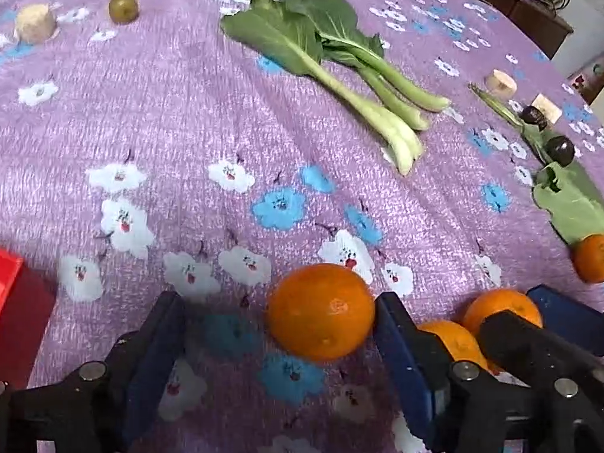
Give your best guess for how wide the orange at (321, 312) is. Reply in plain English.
Maybe 1.3 inches.
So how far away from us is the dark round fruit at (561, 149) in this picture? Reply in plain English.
Maybe 9.0 inches.
